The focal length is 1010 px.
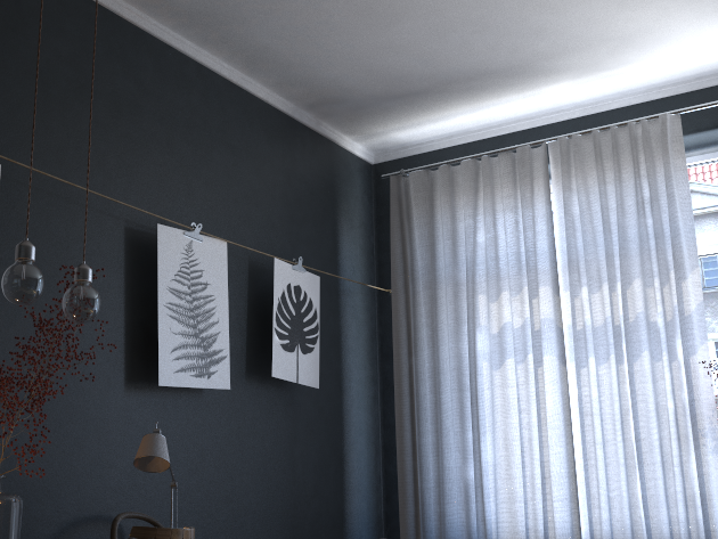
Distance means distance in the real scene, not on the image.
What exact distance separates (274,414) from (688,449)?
188 centimetres

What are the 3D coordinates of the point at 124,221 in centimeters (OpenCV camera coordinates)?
(-95, -19, 404)

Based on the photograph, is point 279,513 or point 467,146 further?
point 467,146

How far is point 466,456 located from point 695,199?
5.74 feet

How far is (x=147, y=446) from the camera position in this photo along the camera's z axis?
10.4 ft

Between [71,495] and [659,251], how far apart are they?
2.88 meters

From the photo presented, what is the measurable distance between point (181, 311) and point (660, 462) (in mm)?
2278

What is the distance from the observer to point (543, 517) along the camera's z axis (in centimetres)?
494

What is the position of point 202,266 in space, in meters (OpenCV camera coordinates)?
(-0.67, -0.01, 4.29)

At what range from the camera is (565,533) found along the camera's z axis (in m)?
4.85

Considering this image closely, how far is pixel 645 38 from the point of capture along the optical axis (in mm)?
4679

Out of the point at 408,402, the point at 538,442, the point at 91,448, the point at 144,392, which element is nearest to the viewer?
the point at 91,448

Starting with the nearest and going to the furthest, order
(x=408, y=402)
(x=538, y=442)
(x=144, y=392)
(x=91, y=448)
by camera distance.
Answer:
(x=91, y=448) → (x=144, y=392) → (x=538, y=442) → (x=408, y=402)

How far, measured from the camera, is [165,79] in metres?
4.41

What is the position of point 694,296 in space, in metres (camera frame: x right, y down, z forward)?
(1.55, 0.13, 4.75)

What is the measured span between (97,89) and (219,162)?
80cm

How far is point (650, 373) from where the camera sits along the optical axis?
4.79 metres

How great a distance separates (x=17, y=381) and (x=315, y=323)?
1822 mm

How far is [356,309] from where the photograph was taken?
18.3 ft

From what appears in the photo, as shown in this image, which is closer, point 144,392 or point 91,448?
point 91,448

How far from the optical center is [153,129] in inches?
169

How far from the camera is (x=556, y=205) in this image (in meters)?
5.19

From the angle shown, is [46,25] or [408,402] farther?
[408,402]
